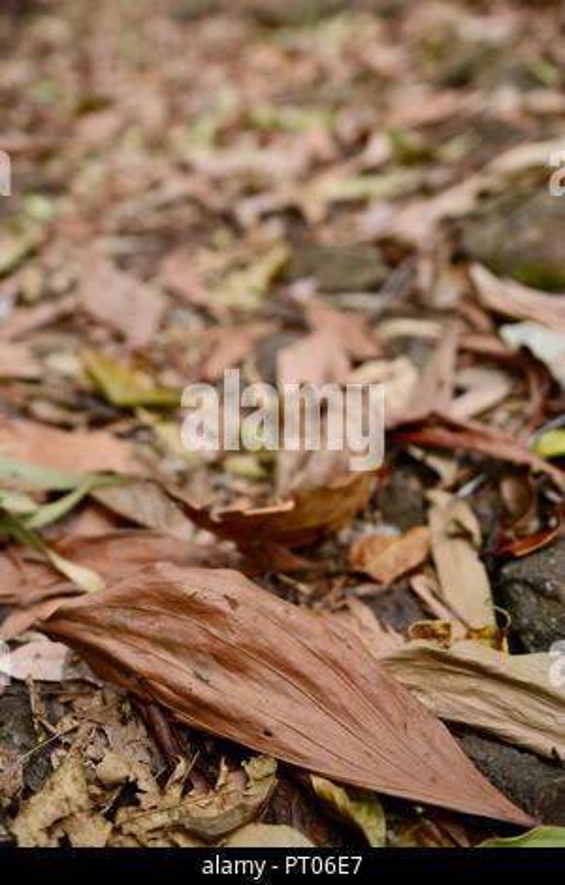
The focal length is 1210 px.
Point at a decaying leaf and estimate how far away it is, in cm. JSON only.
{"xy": [272, 684], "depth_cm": 43.4}
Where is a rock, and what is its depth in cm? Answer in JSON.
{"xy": [339, 268], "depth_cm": 68.8}
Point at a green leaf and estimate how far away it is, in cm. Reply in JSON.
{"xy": [70, 499], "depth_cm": 51.5}
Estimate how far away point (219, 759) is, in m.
0.43
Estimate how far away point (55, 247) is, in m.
0.75
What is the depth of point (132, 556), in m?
0.51
